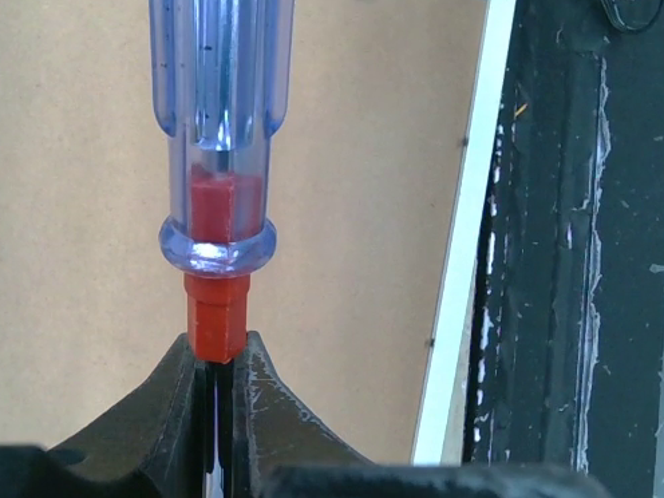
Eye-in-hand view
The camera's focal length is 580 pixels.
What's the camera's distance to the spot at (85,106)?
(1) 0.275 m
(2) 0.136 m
1
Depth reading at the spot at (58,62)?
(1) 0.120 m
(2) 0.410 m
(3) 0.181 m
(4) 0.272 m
4
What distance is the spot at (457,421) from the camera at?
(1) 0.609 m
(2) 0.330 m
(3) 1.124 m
2
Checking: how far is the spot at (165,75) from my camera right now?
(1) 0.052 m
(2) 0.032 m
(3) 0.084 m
3
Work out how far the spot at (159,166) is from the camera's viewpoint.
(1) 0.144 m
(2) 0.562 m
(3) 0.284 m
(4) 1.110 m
3
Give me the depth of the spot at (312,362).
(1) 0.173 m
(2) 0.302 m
2
